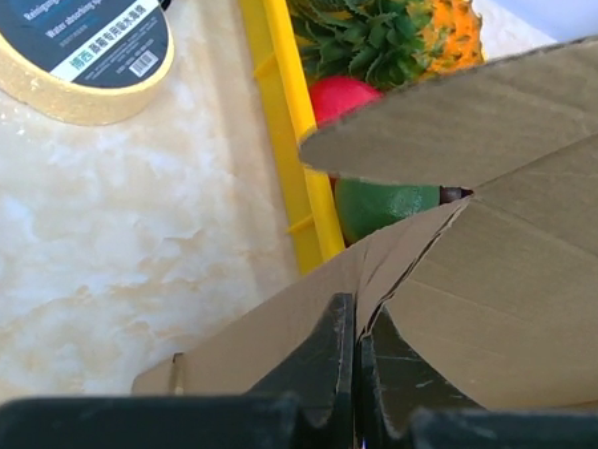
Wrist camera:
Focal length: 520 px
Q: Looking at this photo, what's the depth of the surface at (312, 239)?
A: 35 centimeters.
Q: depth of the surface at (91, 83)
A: 30 centimeters.
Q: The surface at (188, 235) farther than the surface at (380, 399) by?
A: 27 centimeters.
